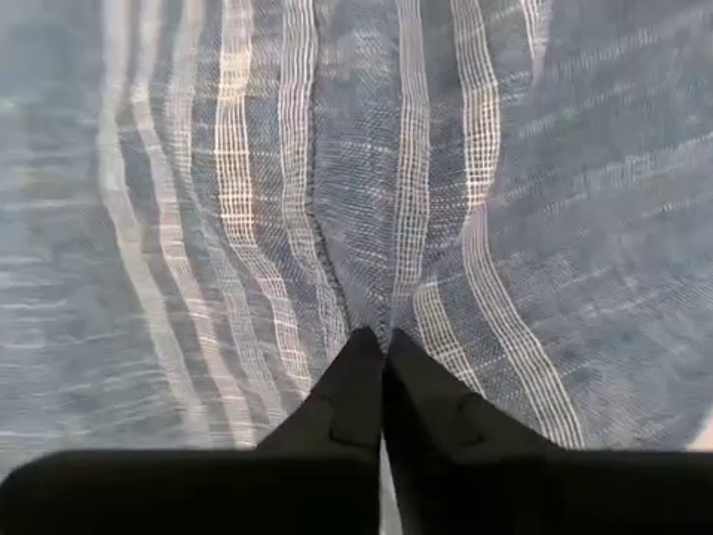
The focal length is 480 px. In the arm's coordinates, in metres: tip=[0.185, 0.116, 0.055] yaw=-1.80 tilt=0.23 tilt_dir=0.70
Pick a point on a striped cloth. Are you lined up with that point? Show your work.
Striped cloth: at (181, 185)
Where the gripper would land: (393, 291)
Offset right in the image ≈ -0.070 m
Offset up in the image ≈ 0.034 m
Image right, in the arm's axes = (cos(yaw), sin(yaw)) = (cos(-1.80), sin(-1.80)) = (-0.227, -0.974)
Image up, in the arm's axes = (-sin(yaw), cos(yaw)) = (0.974, -0.227)
Move = offset right × image right + offset up × image up = -0.070 × (-0.227, -0.974) + 0.034 × (0.974, -0.227) = (0.049, 0.060) m
Target = tip + move = (0.185, 0.116) + (0.049, 0.060) = (0.234, 0.176) m
Length of the move = √(0.049² + 0.060²) = 0.077 m
Lined up (within 0.02 m)? 0.077 ≥ 0.02, so no
